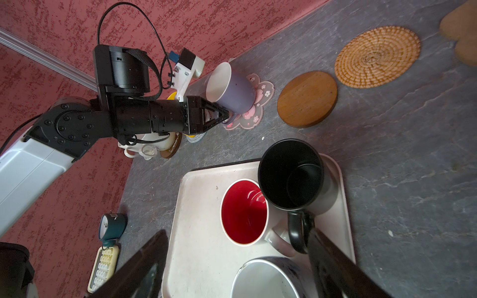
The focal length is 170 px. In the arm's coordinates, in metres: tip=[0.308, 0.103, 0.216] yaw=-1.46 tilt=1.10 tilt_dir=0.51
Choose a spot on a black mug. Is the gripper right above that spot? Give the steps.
Black mug: at (290, 175)
Going straight down, the gripper lands at: (323, 243)
Gap right in the picture ~ -0.027 m
Gap up in the picture ~ 0.095 m
Picture right, in the arm's axes = (cos(yaw), sin(yaw)) = (cos(-1.46), sin(-1.46)) = (0.111, -0.994)
Picture up, in the arm's axes = (-sin(yaw), cos(yaw)) = (0.994, 0.111)
Move = gap right * picture right + gap up * picture up = -0.027 * (0.111, -0.994) + 0.095 * (0.994, 0.111) = (0.091, 0.037) m
Goal = tip + move = (0.308, 0.103) + (0.091, 0.037) = (0.399, 0.140) m
Distance to move = sqrt(0.091**2 + 0.037**2) = 0.098 m
Lined up (within 0.02 m)? 0.098 >= 0.02, so no
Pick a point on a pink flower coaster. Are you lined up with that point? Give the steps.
Pink flower coaster: at (260, 103)
Going straight down, the gripper lands at: (323, 243)
Gap right in the picture ~ -0.073 m
Gap up in the picture ~ 0.272 m
Picture right, in the arm's axes = (cos(yaw), sin(yaw)) = (cos(-1.46), sin(-1.46)) = (0.111, -0.994)
Picture up, in the arm's axes = (-sin(yaw), cos(yaw)) = (0.994, 0.111)
Move = gap right * picture right + gap up * picture up = -0.073 * (0.111, -0.994) + 0.272 * (0.994, 0.111) = (0.262, 0.103) m
Goal = tip + move = (0.308, 0.103) + (0.262, 0.103) = (0.570, 0.206) m
Distance to move = sqrt(0.262**2 + 0.103**2) = 0.282 m
Lined up (within 0.02 m)? 0.282 >= 0.02, so no
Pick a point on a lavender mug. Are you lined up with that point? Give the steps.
Lavender mug: at (232, 88)
Going straight down, the gripper lands at: (323, 243)
Gap right in the picture ~ -0.089 m
Gap up in the picture ~ 0.256 m
Picture right, in the arm's axes = (cos(yaw), sin(yaw)) = (cos(-1.46), sin(-1.46)) = (0.111, -0.994)
Picture up, in the arm's axes = (-sin(yaw), cos(yaw)) = (0.994, 0.111)
Move = gap right * picture right + gap up * picture up = -0.089 * (0.111, -0.994) + 0.256 * (0.994, 0.111) = (0.245, 0.117) m
Goal = tip + move = (0.308, 0.103) + (0.245, 0.117) = (0.553, 0.220) m
Distance to move = sqrt(0.245**2 + 0.117**2) = 0.272 m
Lined up (within 0.02 m)? 0.272 >= 0.02, so no
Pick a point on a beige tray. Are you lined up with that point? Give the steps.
Beige tray: at (201, 258)
Going straight down, the gripper lands at: (323, 243)
Gap right in the picture ~ -0.242 m
Gap up in the picture ~ -0.026 m
Picture right, in the arm's axes = (cos(yaw), sin(yaw)) = (cos(-1.46), sin(-1.46)) = (0.111, -0.994)
Picture up, in the arm's axes = (-sin(yaw), cos(yaw)) = (0.994, 0.111)
Move = gap right * picture right + gap up * picture up = -0.242 * (0.111, -0.994) + (-0.026) * (0.994, 0.111) = (-0.053, 0.238) m
Goal = tip + move = (0.308, 0.103) + (-0.053, 0.238) = (0.255, 0.341) m
Distance to move = sqrt((-0.053)**2 + 0.238**2) = 0.244 m
Lined up (within 0.02 m)? 0.244 >= 0.02, so no
